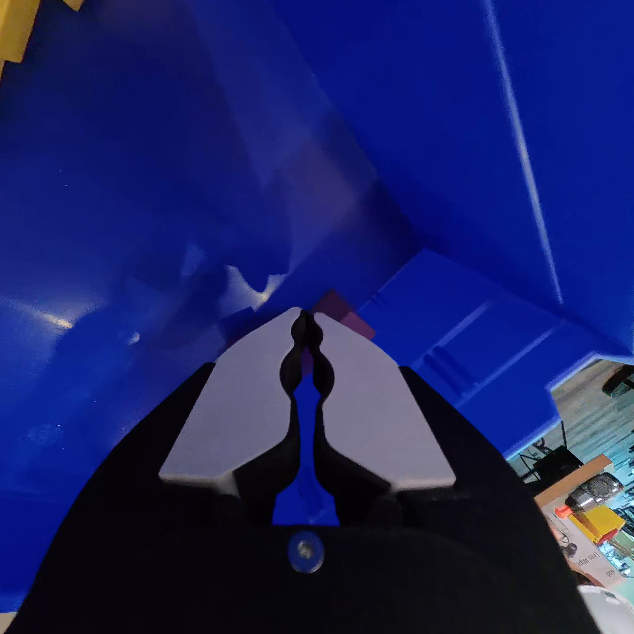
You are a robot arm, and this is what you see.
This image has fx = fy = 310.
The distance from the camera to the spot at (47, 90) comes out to 9.4cm.
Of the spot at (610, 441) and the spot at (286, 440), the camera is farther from the spot at (610, 441).
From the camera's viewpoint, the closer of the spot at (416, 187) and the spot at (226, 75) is the spot at (226, 75).
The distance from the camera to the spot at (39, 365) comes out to 13.6cm.
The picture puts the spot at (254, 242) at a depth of 14.3cm.
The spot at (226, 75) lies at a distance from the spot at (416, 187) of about 7.9cm.
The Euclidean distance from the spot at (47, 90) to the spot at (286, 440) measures 12.3cm.
